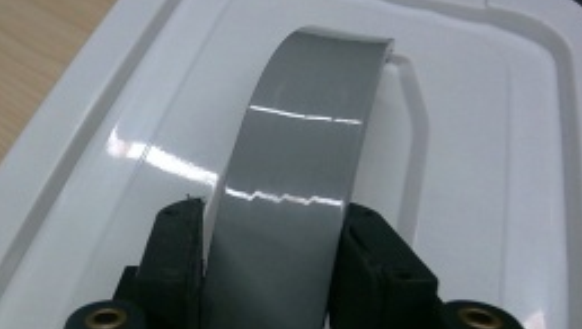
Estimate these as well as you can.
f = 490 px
What depth would a depth sensor at the camera report for pixel 46,21 (millimeters)? Just the number. 348
Measure the straight-line distance from pixel 46,21 to pixel 14,50. Answer in millimeters. Just the number. 35
Camera distance of pixel 23,77 (millimeters)? Just the number. 315
What depth does the camera see pixel 59,3 at (millimeters)? Just the number. 362
Tell me if pixel 73,23 is beyond 160 millimetres from the camera. Yes or no? Yes.
At what distance from the camera does pixel 14,50 appear (millimeters)? Just the number. 328
